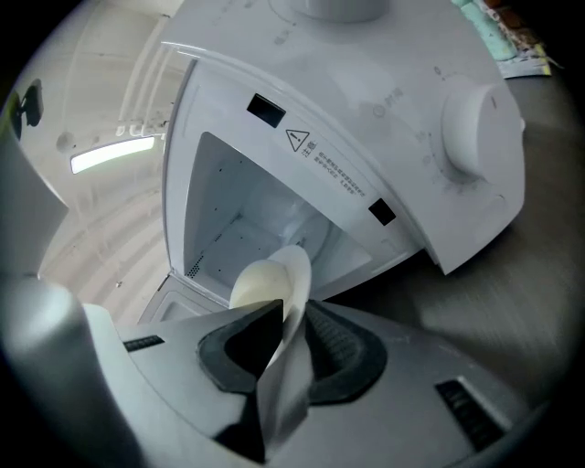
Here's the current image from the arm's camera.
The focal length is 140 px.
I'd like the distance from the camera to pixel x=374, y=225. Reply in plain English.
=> The range from the camera to pixel x=374, y=225 is 0.099 m.
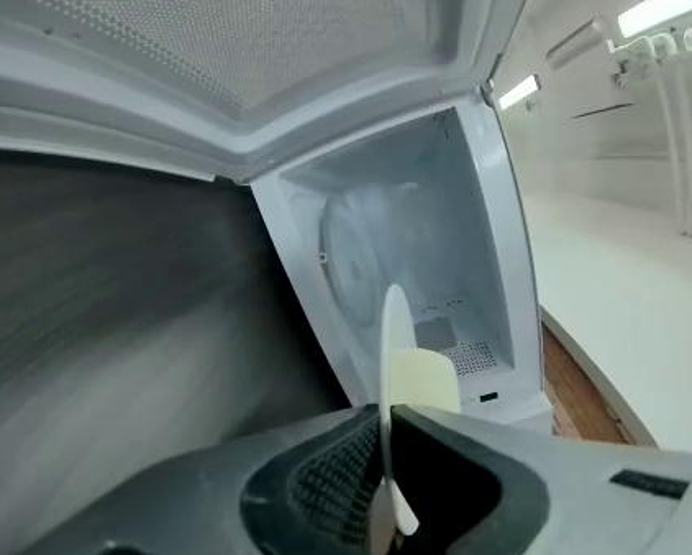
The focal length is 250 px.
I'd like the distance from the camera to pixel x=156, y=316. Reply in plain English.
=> The range from the camera to pixel x=156, y=316 is 0.138 m.
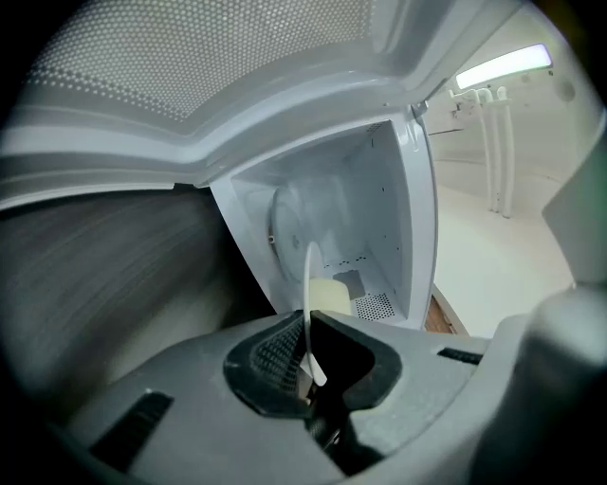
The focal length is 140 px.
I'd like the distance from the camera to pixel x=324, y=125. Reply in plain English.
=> The range from the camera to pixel x=324, y=125 is 0.104 m.
